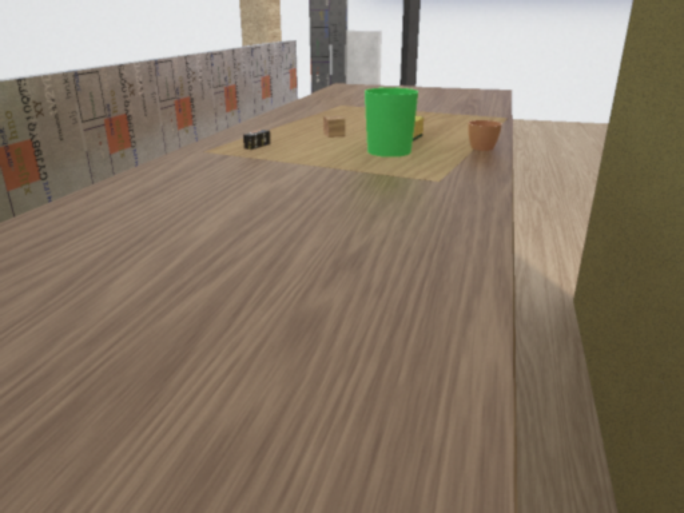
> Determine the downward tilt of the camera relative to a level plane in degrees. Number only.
24
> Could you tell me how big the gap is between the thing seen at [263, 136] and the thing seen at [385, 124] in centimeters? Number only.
18.2
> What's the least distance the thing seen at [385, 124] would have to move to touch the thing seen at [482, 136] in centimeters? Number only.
10.2
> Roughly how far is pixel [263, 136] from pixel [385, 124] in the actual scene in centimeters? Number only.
23.3
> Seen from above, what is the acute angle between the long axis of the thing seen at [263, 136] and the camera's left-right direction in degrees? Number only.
56
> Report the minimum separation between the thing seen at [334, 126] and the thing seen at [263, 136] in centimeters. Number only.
12.2
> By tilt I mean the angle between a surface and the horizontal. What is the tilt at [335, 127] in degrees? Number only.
90
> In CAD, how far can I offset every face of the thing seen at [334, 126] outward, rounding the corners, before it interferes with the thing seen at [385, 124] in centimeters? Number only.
10.8
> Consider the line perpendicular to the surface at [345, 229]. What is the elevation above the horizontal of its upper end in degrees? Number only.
90
